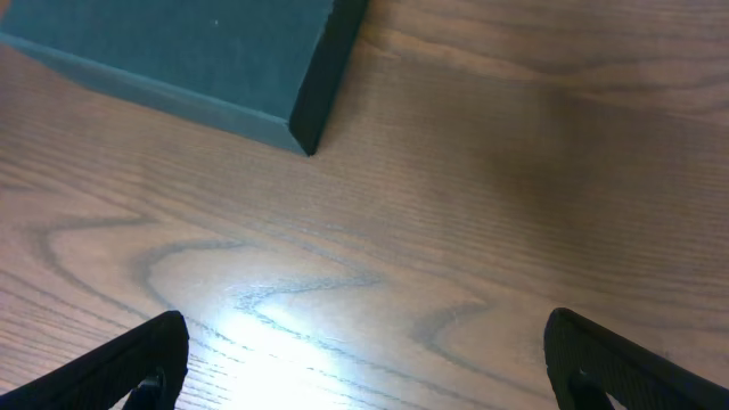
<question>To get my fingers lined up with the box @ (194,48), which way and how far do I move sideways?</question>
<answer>Around 0.105 metres left.</answer>
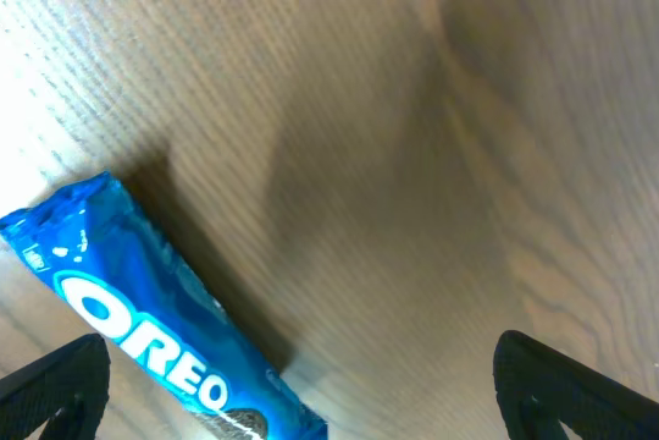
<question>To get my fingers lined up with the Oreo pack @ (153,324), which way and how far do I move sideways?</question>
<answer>Around 0.056 metres left.</answer>
